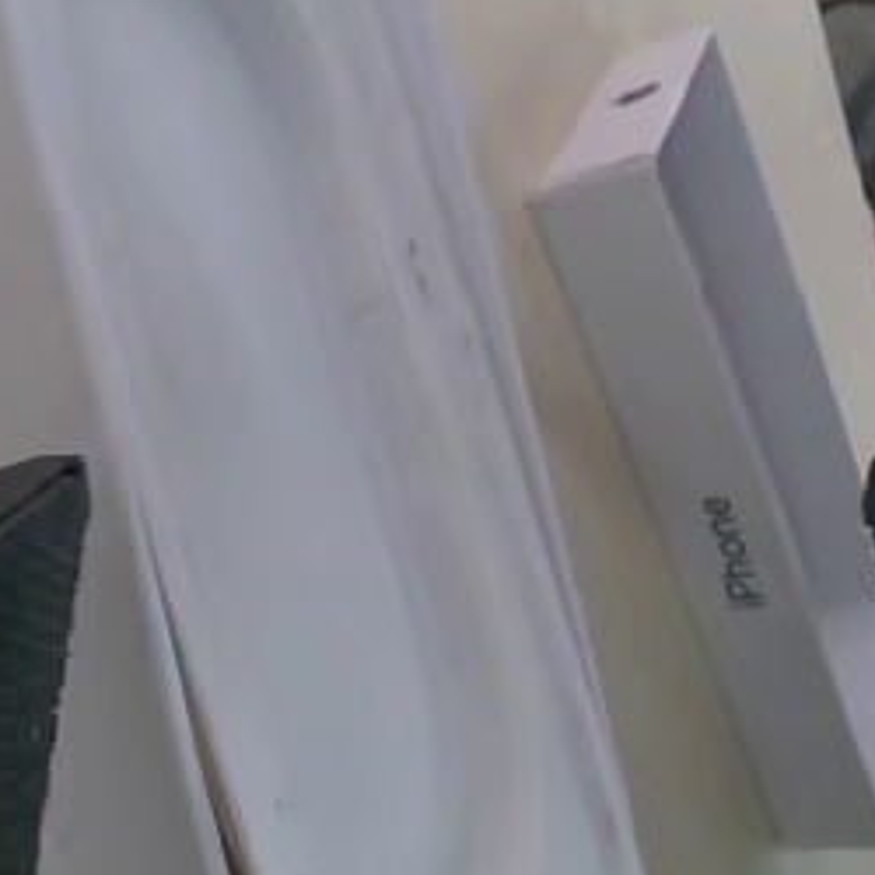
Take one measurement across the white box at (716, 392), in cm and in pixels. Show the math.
Physical size ~ 19.5 cm
Endpoints: (609, 76), (870, 845)
Size in pixels = sqrt((870 - 609)**2 + (845 - 76)**2) = 812 px
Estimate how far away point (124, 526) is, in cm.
11.8
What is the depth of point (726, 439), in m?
0.304
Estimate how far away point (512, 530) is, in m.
0.205
